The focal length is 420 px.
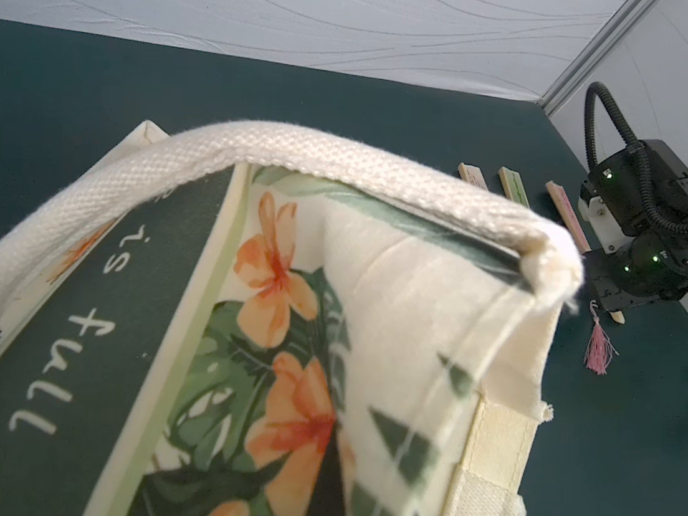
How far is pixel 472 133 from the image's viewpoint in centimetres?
64.5

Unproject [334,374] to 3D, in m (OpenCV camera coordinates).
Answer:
(-0.002, 0.022, 0.090)

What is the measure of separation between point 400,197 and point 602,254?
17.26 inches

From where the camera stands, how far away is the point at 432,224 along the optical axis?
95 mm

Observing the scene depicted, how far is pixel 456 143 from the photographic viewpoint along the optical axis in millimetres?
614

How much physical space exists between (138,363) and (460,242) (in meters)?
0.087

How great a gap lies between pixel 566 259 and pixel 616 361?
1.748 ft

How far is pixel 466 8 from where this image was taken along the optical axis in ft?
1.860

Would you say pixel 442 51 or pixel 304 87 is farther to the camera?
pixel 442 51

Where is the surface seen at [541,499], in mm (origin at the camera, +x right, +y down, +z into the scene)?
(176, 198, 389)

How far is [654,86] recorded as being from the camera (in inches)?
25.57

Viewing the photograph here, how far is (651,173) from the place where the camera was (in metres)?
0.371

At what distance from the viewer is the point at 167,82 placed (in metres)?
0.457

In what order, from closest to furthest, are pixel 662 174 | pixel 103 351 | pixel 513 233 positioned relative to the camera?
1. pixel 513 233
2. pixel 103 351
3. pixel 662 174

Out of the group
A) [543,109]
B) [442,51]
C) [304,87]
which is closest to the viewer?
[304,87]

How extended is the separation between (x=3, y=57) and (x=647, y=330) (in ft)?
2.664

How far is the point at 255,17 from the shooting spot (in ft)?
1.622

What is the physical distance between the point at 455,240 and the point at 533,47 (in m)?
0.731

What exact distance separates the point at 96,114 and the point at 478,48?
547 mm

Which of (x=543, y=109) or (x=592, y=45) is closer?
(x=592, y=45)

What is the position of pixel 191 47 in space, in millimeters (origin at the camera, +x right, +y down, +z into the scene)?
(-189, -246, 502)

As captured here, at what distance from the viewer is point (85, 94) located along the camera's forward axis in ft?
1.341

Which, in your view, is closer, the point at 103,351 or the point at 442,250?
the point at 442,250
